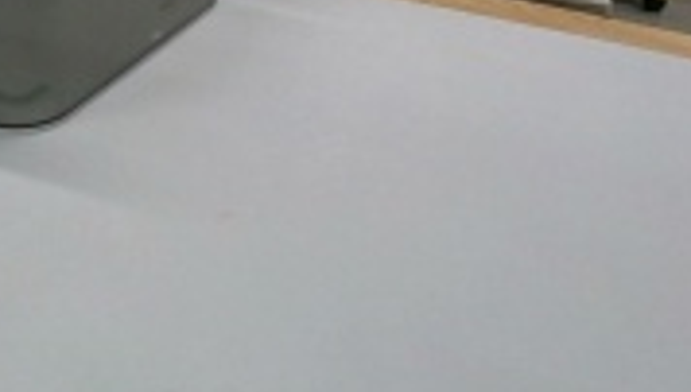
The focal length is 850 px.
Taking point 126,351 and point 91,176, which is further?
point 91,176

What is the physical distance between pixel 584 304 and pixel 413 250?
0.052 metres

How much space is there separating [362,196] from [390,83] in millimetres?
89

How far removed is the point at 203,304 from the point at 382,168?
9.6cm

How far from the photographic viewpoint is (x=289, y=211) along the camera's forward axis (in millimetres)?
276

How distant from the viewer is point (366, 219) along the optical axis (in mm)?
277

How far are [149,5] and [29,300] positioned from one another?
0.156 metres

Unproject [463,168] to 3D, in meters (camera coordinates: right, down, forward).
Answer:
(0.043, -0.010, 0.311)

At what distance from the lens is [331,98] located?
1.130 ft

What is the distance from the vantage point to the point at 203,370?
0.215 meters

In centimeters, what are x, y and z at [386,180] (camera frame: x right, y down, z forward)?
(1.4, -0.6, 29.7)

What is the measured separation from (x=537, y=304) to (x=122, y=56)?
0.613ft

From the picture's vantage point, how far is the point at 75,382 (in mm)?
206

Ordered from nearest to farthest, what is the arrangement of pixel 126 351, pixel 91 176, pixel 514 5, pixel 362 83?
pixel 126 351, pixel 91 176, pixel 362 83, pixel 514 5

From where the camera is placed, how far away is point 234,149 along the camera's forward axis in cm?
30.3

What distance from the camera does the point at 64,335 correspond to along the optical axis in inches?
8.58

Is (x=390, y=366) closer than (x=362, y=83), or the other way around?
(x=390, y=366)

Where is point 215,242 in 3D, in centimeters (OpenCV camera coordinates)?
(-4.0, 1.4, 25.7)

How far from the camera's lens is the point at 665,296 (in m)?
0.264

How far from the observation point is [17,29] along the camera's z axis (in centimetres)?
27.3

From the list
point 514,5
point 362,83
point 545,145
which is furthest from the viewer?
point 514,5

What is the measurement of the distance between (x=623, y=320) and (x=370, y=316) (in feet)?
0.242

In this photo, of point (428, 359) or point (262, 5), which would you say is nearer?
point (428, 359)
